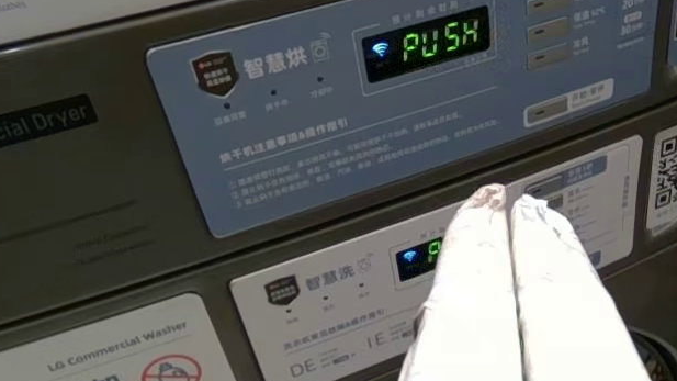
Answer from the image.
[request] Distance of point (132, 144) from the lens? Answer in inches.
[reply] 13.9 in
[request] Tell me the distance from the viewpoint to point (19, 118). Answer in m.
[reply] 0.333 m
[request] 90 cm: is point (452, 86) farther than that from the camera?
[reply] no
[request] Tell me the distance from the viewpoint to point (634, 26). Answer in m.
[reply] 0.415 m
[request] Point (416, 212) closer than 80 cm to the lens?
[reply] yes
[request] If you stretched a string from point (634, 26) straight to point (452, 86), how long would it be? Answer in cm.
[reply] 12.2 cm
